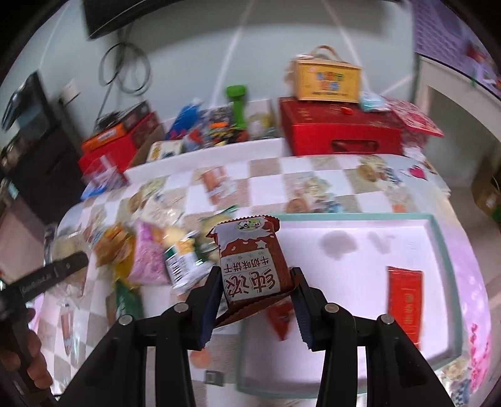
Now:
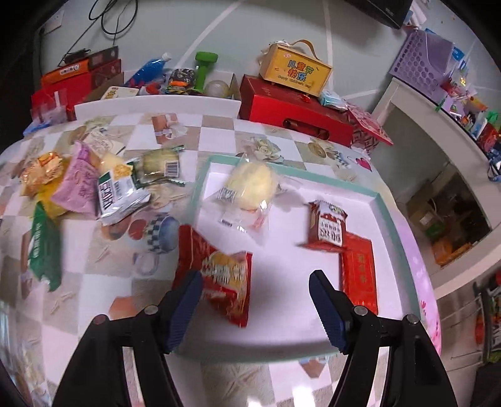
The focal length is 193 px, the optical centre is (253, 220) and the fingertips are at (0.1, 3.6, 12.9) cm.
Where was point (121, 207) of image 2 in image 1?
[191, 279]
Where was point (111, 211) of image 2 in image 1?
[182, 282]
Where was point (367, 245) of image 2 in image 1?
[417, 279]
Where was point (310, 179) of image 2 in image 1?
[361, 219]
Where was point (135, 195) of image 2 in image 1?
[200, 268]
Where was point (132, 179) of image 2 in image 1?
[195, 253]
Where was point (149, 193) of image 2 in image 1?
[211, 265]
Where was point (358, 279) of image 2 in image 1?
[403, 320]
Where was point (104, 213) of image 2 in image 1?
[176, 284]
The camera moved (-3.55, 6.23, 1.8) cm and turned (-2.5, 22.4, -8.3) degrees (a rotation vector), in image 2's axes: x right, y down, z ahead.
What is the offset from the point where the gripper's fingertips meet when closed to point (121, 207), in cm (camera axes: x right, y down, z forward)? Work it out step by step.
Same point in image 1: (191, 279)
Lens distortion: too large to triangulate
Estimated depth ≈ 16.7 cm
Right of the camera ≈ -13.8 cm
Down from the camera ≈ -1.4 cm
From the fingertips = (right, down, depth) − fingertips = (-13.8, -1.4, 16.7) − (0.1, 3.6, 12.9) = (-13.9, -5.0, 3.8) cm
Between the fingers? no
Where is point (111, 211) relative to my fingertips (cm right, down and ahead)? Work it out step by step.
Same point in image 1: (182, 282)
Lens distortion: too large to triangulate
Estimated depth ≈ 16.1 cm
Right of the camera ≈ -14.9 cm
Down from the camera ≈ -1.0 cm
From the fingertips = (right, down, depth) − fingertips = (-14.9, -1.0, 16.1) − (0.1, 3.6, 12.9) = (-15.0, -4.6, 3.2) cm
Between the fingers? no
